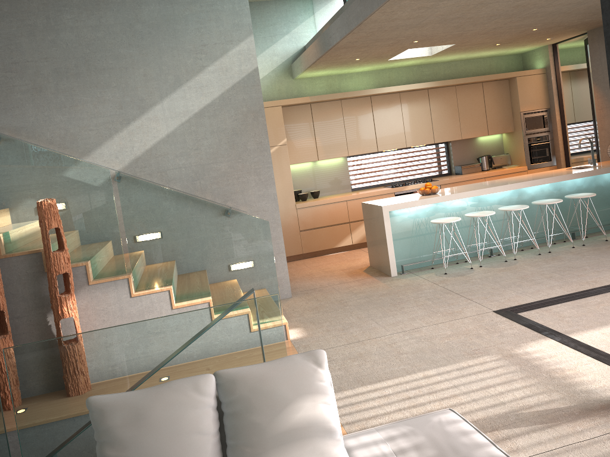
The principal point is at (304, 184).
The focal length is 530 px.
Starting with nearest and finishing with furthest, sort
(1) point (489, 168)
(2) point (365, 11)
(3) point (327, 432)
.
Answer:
(3) point (327, 432), (2) point (365, 11), (1) point (489, 168)

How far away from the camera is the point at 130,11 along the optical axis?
5827 mm

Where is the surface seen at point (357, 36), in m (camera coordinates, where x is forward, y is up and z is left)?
(6.17, 1.73, -0.62)

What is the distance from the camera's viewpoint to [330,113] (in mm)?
8700

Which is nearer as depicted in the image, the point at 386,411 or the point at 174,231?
the point at 386,411

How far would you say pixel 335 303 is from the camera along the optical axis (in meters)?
5.82

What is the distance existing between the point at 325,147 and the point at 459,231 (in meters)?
2.73

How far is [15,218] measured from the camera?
14.5 feet

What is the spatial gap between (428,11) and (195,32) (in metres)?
2.58

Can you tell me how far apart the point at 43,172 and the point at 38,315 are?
3.93ft

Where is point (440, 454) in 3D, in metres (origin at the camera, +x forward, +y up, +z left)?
(2.15, -1.10, -0.55)

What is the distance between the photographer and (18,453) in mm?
3884

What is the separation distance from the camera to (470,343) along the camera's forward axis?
13.8 ft

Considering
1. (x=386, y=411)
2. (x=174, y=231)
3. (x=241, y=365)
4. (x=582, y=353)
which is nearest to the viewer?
(x=241, y=365)

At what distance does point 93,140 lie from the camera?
5777 millimetres

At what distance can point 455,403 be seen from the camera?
3301 millimetres

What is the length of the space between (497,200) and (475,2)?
2.84m

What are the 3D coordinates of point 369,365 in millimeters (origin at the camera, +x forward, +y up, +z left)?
(4049, -1396, -497)

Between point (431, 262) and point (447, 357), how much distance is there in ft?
9.72

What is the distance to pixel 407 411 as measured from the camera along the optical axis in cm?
329

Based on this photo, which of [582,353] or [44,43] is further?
[44,43]

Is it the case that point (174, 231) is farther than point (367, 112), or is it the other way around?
point (367, 112)

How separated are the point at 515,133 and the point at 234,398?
859 cm
